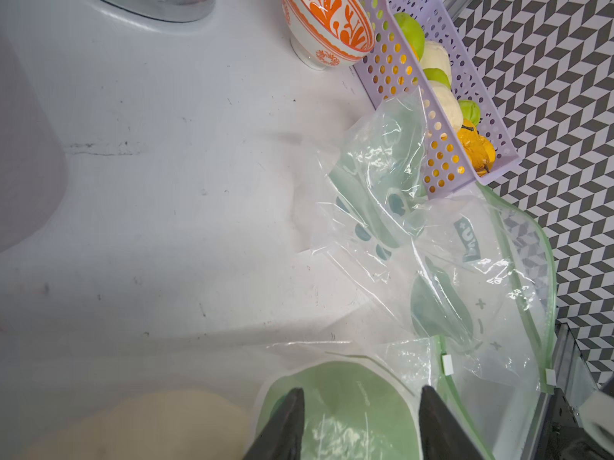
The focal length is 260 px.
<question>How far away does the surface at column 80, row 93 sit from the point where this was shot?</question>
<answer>19.0 centimetres or so.</answer>
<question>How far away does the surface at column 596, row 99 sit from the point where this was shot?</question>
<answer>40.9 centimetres or so.</answer>
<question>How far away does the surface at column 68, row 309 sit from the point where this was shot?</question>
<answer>14.7 centimetres or so.</answer>
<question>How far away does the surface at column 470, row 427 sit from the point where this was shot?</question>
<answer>21.6 centimetres or so.</answer>
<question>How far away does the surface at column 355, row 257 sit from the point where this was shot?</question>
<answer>25.2 centimetres or so.</answer>
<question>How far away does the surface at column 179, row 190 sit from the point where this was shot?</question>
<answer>19.4 centimetres or so.</answer>
